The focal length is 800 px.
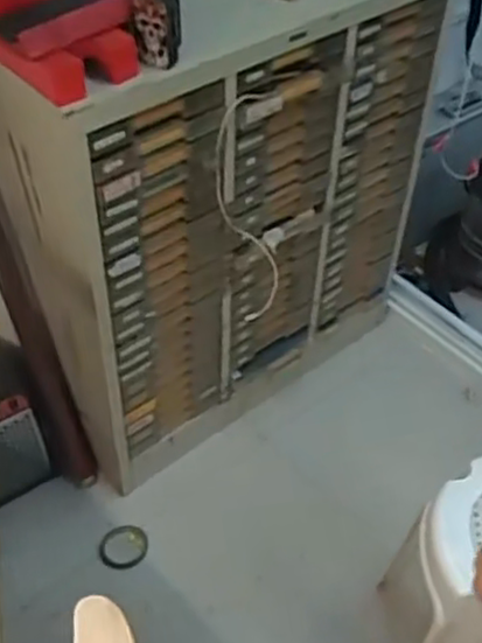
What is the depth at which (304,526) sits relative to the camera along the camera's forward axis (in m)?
1.616

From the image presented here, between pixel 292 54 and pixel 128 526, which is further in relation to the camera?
pixel 128 526

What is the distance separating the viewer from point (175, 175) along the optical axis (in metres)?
1.205

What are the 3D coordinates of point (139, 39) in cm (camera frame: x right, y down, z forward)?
(-13.0, -36.3, 107.3)

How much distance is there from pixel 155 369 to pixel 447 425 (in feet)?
2.350

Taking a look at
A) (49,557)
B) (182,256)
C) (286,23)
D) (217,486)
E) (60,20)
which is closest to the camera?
(60,20)

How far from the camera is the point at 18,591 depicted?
1.410 meters

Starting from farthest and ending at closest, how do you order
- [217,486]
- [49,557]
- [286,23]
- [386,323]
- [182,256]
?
[386,323] → [217,486] → [49,557] → [182,256] → [286,23]

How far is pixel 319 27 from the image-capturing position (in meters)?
1.247

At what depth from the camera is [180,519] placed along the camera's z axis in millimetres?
1590

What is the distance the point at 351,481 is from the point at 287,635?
0.370 metres

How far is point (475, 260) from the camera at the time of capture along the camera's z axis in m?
2.183

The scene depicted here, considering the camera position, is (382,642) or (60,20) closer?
(60,20)

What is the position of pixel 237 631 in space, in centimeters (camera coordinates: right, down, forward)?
(-0.7, 57.4, 144.3)

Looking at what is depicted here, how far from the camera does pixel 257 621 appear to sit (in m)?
1.470

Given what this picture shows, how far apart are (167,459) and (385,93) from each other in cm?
83.0

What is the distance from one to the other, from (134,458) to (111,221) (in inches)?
23.22

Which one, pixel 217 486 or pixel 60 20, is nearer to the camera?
pixel 60 20

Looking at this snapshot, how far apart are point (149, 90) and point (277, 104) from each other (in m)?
0.251

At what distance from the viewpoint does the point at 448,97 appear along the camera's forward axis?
2097 mm

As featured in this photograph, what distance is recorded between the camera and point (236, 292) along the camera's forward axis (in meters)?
1.487

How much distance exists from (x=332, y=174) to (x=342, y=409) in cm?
55.2

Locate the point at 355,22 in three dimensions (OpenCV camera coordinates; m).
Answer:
(0.181, -0.467, 1.287)
